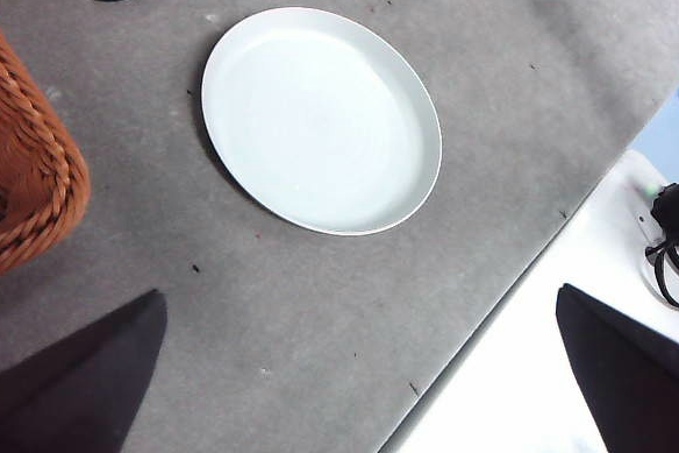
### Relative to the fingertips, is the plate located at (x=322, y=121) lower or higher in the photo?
Higher

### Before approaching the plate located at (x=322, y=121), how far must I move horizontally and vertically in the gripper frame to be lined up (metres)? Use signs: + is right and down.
(-0.032, 0.031)

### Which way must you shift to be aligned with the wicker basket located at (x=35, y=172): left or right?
left

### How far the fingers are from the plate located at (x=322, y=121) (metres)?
0.285

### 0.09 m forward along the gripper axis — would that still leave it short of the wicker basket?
Yes

